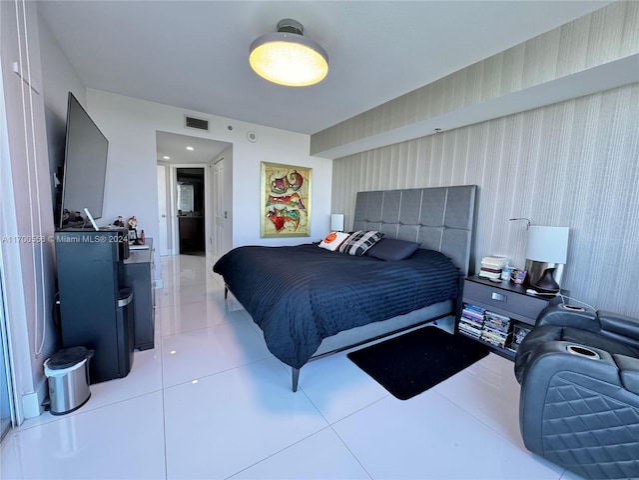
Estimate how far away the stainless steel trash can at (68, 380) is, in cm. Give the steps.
Endpoints: (68, 347), (68, 413)
Actual size ~ 36.9 cm
Size in the image = 413 - 347 = 66 px
Focal length ~ 260 px
Depth = focal length * actual size / size in the image = 260 * 36.9 / 66 = 145.4 cm
